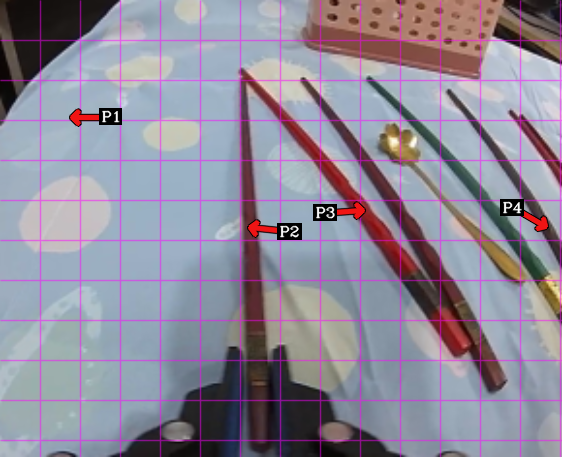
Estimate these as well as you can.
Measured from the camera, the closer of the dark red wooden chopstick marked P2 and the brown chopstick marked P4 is the dark red wooden chopstick.
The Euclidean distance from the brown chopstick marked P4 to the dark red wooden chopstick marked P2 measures 17.5 cm.
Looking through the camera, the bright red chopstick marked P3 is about 18.0 cm away.
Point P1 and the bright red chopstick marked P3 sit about 18.3 cm from each other.
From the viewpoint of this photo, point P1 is 21.2 cm away.
